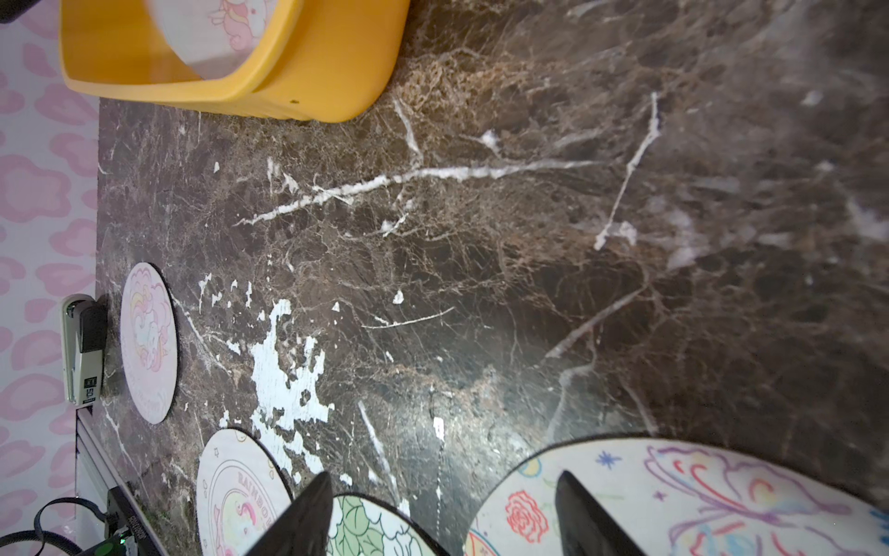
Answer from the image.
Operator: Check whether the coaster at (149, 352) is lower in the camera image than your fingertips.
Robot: no
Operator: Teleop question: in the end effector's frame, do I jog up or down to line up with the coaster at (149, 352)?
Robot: down
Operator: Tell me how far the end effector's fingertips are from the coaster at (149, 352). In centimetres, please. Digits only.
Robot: 44.1
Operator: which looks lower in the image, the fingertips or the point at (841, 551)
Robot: the point at (841, 551)
